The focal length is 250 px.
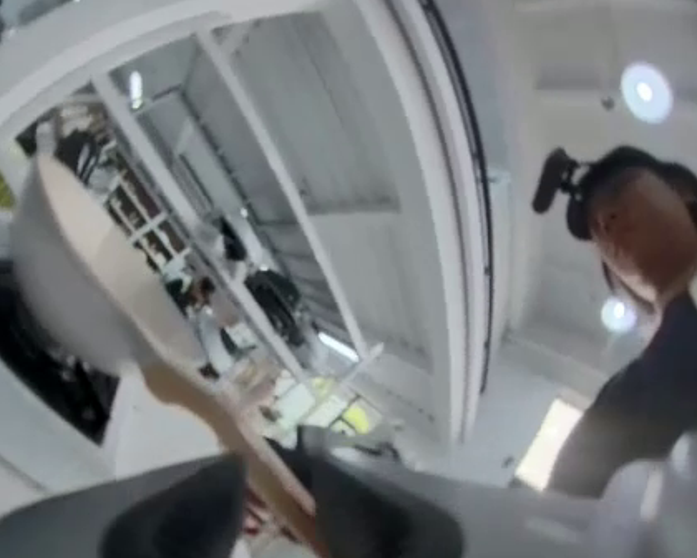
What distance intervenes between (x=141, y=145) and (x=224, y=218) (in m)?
0.441

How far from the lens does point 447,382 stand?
2.517 meters

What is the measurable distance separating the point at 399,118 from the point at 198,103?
1.042 meters

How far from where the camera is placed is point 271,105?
2.162m

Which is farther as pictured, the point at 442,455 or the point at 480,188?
the point at 442,455

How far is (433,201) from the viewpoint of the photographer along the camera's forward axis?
1.562 m

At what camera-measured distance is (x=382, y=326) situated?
3.400m

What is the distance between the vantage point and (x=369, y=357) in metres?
1.568

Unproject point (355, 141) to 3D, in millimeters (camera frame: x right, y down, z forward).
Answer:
(93, -1054, 1910)

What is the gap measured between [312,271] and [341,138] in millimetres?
1253

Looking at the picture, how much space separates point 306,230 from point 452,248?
114.6 cm

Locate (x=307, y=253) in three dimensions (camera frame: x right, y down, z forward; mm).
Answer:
(-200, -133, 1262)

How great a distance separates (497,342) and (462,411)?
1.913 meters

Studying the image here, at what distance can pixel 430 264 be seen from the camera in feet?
6.008

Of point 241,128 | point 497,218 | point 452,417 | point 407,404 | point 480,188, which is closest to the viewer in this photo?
point 241,128

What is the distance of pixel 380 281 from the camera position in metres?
2.831

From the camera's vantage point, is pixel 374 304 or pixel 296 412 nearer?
pixel 374 304

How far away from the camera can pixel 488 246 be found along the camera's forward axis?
9.056ft

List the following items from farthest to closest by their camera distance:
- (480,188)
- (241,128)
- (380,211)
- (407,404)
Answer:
(407,404) > (480,188) > (380,211) > (241,128)

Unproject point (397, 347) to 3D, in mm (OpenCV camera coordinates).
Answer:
(654, 868, 3216)

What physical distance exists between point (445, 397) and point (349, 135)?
2.783m

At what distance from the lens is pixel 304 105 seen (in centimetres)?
195.1

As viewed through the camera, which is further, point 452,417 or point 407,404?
point 407,404
